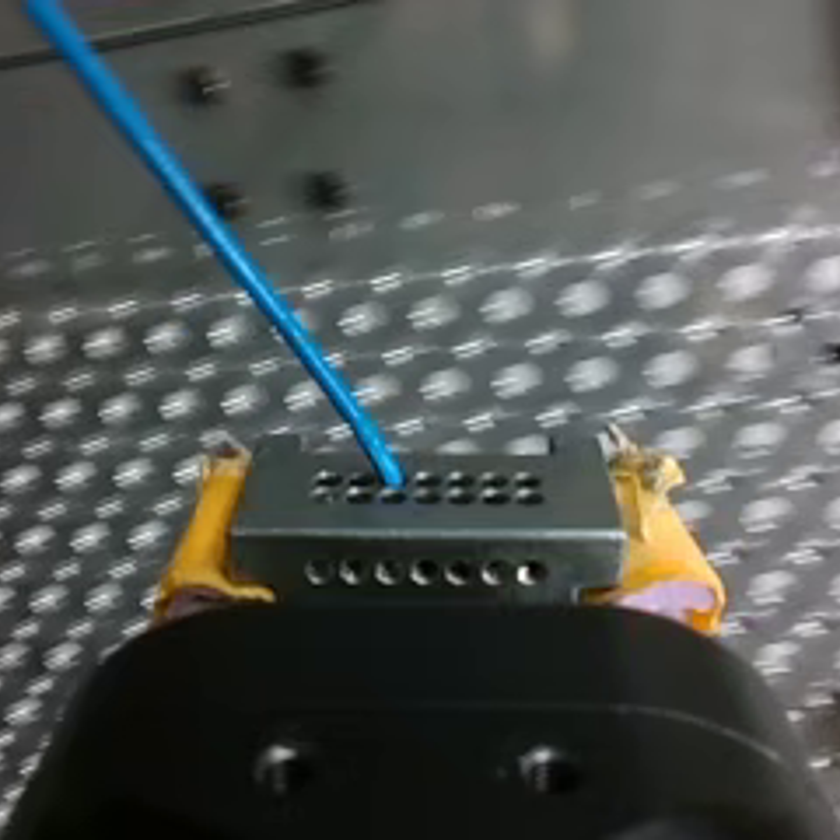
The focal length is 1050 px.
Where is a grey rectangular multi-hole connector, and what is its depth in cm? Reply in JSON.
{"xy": [495, 530], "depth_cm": 11.0}
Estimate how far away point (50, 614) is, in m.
0.338
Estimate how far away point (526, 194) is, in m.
0.269
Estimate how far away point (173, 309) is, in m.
0.301
